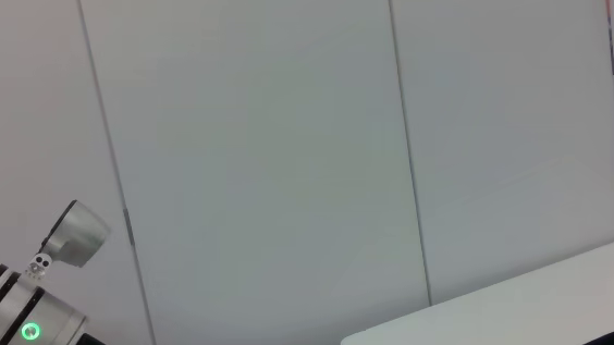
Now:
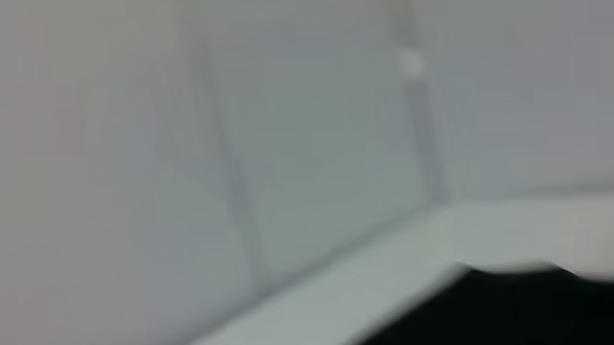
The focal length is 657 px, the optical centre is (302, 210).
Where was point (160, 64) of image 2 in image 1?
[385, 55]
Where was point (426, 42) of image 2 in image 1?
out of view
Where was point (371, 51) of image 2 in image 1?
[602, 73]
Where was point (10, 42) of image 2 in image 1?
[256, 14]
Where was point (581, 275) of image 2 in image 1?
out of view
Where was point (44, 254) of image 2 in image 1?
[245, 217]
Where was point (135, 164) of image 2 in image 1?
[341, 148]
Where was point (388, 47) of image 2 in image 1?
out of view
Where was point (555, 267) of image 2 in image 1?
out of view
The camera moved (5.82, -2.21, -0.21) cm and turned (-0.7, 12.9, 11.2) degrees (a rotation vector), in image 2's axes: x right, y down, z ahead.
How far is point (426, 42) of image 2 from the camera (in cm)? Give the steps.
Match in image 1: out of view, so can't triangulate
Estimated depth ≈ 107.2 cm
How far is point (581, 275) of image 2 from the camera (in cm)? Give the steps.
Match in image 1: out of view, so can't triangulate
Estimated depth ≈ 68.7 cm
